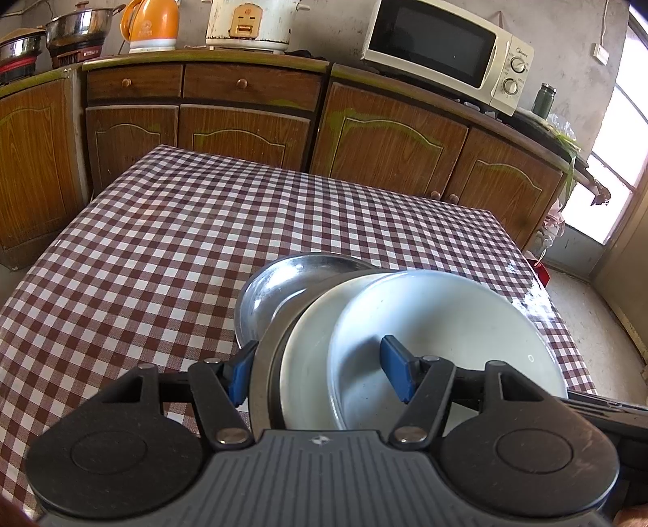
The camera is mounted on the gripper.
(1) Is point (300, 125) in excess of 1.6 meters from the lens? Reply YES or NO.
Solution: NO
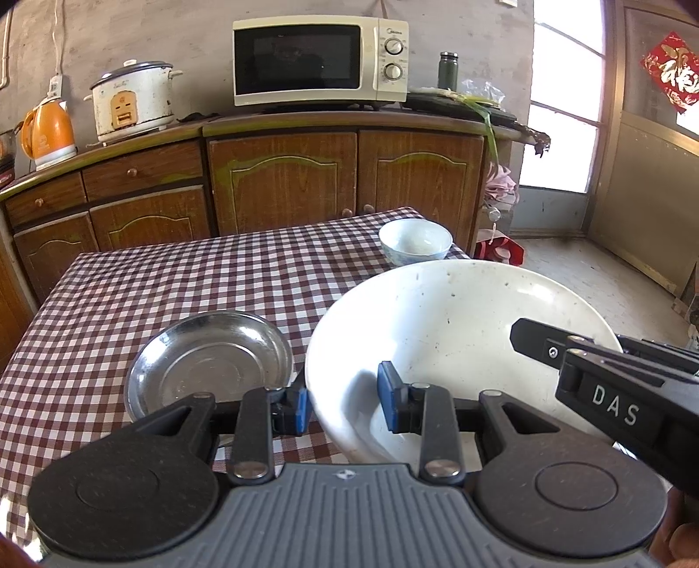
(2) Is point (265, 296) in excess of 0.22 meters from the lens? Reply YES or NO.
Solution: YES
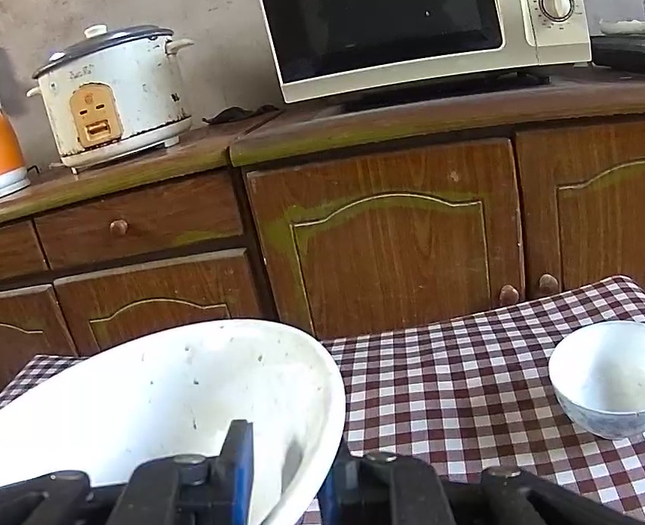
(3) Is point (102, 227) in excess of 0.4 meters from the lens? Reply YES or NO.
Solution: YES
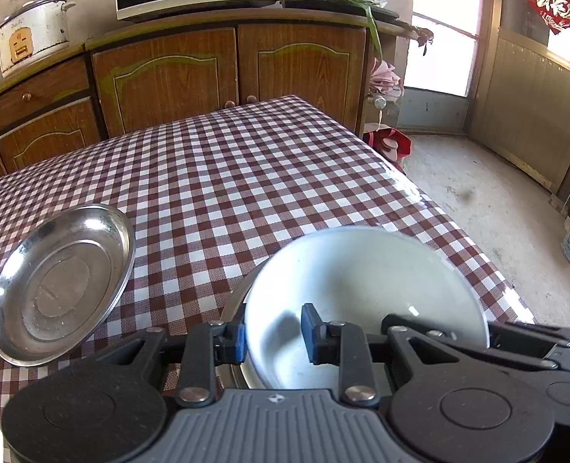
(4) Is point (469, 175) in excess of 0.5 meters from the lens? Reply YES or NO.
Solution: YES
